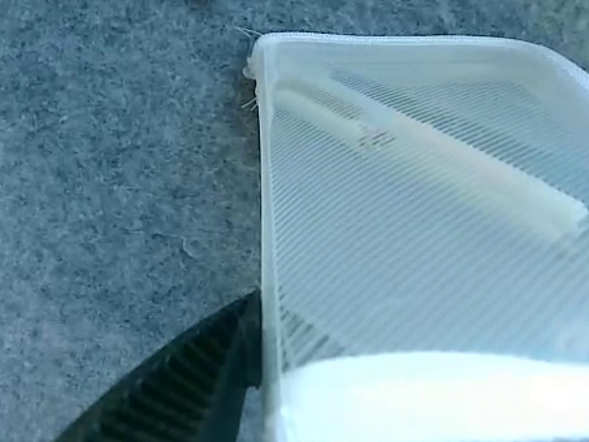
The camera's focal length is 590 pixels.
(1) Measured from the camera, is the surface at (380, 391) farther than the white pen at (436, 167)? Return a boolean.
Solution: false
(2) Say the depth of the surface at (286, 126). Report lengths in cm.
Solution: 23.7 cm
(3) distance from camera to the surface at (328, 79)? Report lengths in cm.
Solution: 24.0 cm
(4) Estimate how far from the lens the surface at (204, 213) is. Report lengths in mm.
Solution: 256 mm
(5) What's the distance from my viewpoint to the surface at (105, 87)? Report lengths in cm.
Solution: 25.3 cm
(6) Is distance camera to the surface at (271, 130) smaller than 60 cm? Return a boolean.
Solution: true
